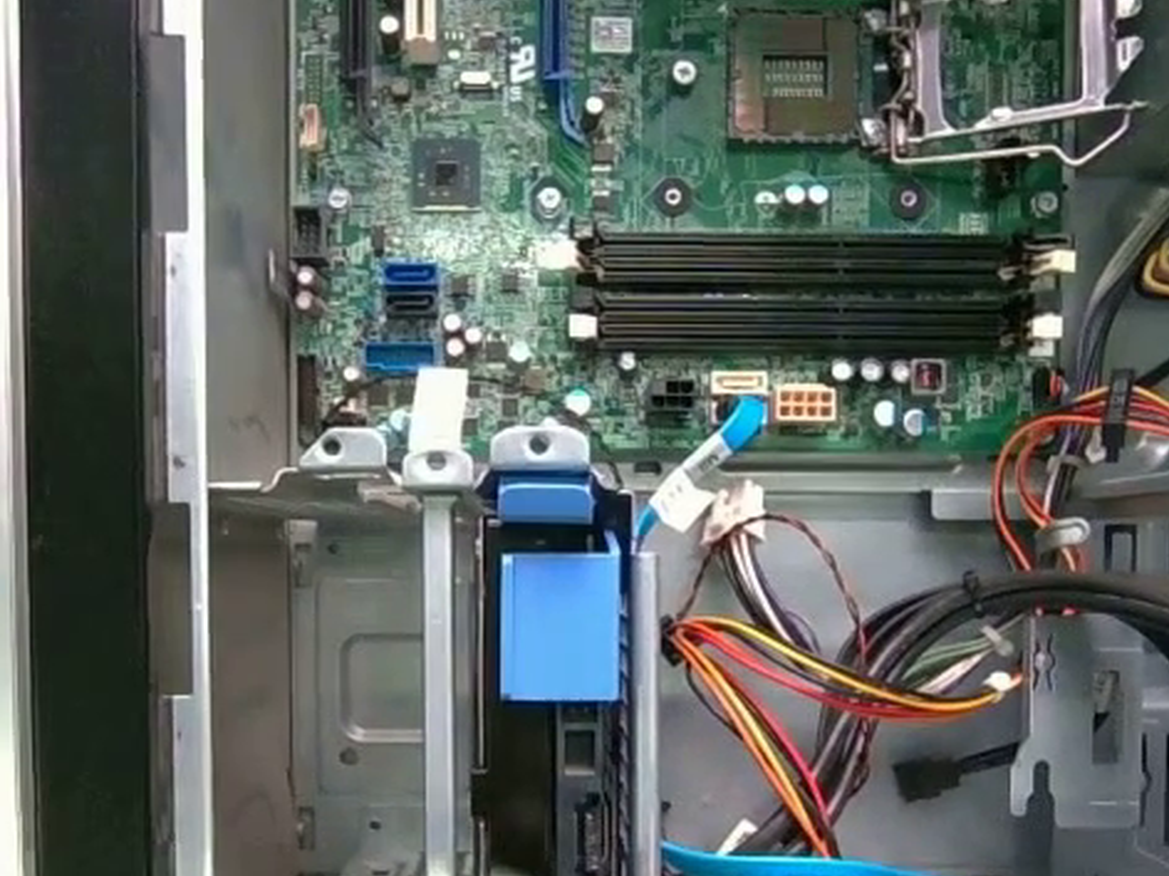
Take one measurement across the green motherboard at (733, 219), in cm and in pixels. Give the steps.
Real span ≈ 24.2 cm
Edges: (295, 219), (1058, 219)
Apparent span = 1058 - 295 = 763 px
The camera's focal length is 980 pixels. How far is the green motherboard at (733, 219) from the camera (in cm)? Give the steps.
Distance from the camera = focal length * real span / apparent span = 980 * 24.2 / 763 = 31.1 cm
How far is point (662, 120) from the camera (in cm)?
30.9
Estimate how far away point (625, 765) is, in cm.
18.5
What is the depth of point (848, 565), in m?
0.325
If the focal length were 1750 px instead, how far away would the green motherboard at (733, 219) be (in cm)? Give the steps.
Distance from the camera = focal length * real span / apparent span = 1750 * 24.2 / 763 = 55.5 cm
